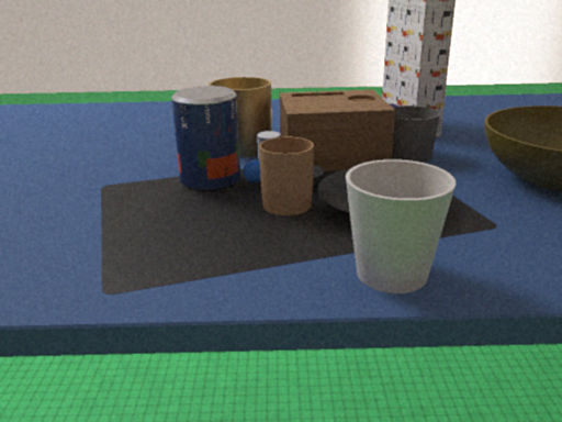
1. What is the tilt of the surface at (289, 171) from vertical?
1°
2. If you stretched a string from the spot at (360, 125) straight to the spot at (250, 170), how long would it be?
5.9 inches
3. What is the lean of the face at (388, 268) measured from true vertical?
8°
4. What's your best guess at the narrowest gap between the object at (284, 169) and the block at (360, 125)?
2.7 inches
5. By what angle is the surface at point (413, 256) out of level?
82°
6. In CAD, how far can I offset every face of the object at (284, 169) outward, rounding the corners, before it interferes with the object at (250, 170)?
1.5 inches
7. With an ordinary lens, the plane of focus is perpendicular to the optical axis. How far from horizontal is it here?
65°
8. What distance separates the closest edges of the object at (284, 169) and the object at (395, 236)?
4.0 inches
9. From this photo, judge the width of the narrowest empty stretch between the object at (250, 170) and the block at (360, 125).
1.4 inches
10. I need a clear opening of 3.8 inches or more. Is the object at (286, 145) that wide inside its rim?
no
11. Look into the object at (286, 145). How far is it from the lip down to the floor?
2.5 inches
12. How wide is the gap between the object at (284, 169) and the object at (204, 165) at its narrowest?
2.1 inches
